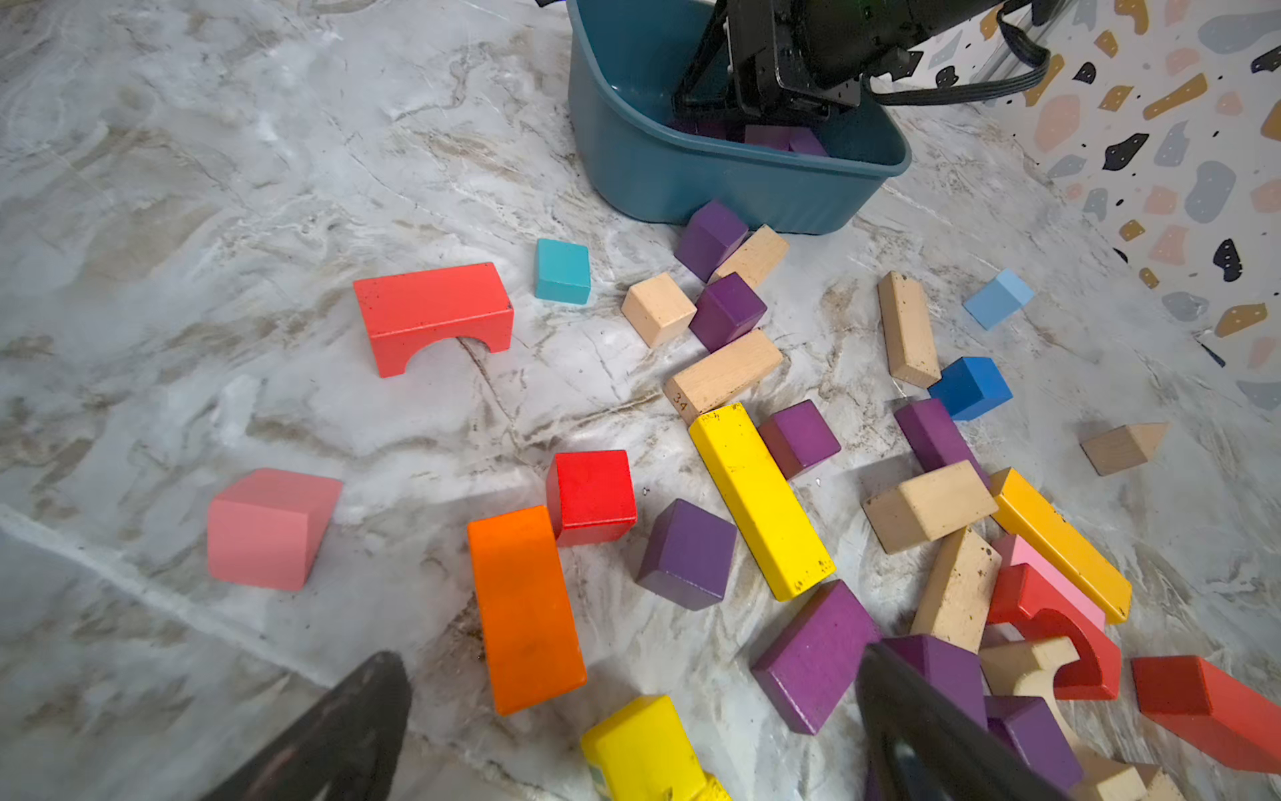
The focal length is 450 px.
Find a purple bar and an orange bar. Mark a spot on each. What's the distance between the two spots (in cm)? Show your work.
Purple bar: pixel (807, 669), depth ≈ 18.4 cm
Orange bar: pixel (522, 596), depth ≈ 15.1 cm
Gap across the image ≈ 11.6 cm
Depth gap = 18.4 - 15.1 = 3.3 cm
Distance = √(gap across the image² + depth gap²) = √(11.6² + 3.3²) = 12.1 cm
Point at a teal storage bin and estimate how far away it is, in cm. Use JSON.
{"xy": [656, 171], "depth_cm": 25.3}
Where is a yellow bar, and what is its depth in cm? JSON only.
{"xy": [789, 552], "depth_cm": 20.4}
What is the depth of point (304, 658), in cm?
14.6
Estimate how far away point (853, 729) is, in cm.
19.4
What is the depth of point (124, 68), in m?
0.226
